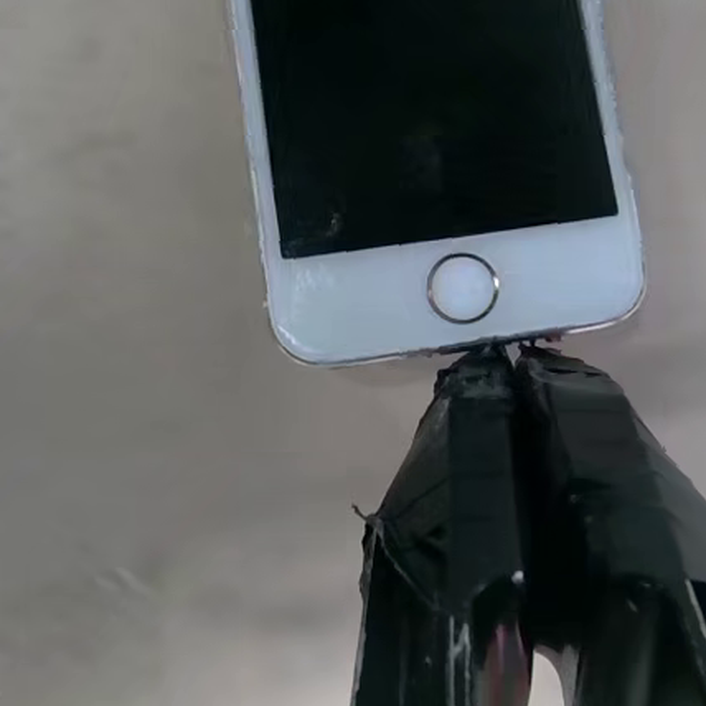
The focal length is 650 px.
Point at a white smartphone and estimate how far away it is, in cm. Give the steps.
Position in the image: (442, 183)
Endpoints: (248, 149), (615, 100)
Span in the image = √((615 − 248)² + (149 − 100)²) = 370 px
Physical span ≈ 5.4 cm
Distance from the camera = focal length × physical span / span in the image = 650 × 5.4 / 370 = 9.5 cm
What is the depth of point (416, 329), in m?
0.093
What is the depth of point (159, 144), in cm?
10.9
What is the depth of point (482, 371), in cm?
8.9
